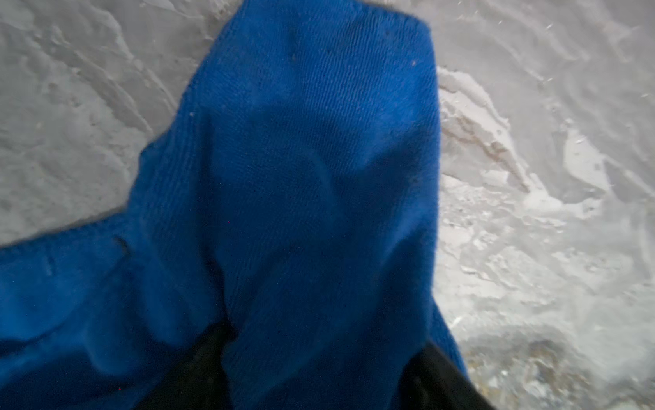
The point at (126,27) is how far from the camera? ~98 millimeters
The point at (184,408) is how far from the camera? ~67 millimeters
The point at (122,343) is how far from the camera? ~93 millimeters
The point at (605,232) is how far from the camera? ~139 millimeters
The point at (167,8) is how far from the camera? ~101 millimeters
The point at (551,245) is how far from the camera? ~133 millimeters
